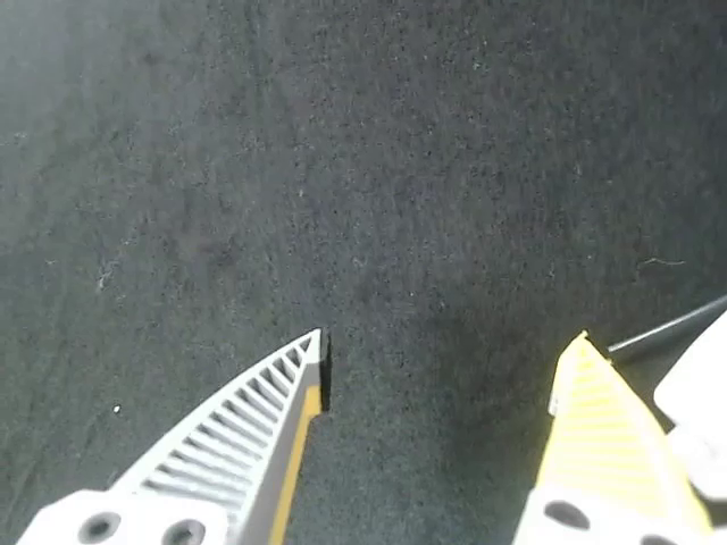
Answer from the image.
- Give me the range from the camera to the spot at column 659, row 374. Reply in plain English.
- From where the picture was taken, the spot at column 659, row 374 is about 133 mm away.
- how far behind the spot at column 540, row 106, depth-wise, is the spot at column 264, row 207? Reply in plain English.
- Compared with the spot at column 540, row 106, the spot at column 264, row 207 is farther from the lens by 27 mm.
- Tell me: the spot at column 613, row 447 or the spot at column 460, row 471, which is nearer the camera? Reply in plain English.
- Measured from the camera, the closer of the spot at column 613, row 447 and the spot at column 460, row 471 is the spot at column 613, row 447.
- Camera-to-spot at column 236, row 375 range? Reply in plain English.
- The depth of the spot at column 236, row 375 is 176 mm.
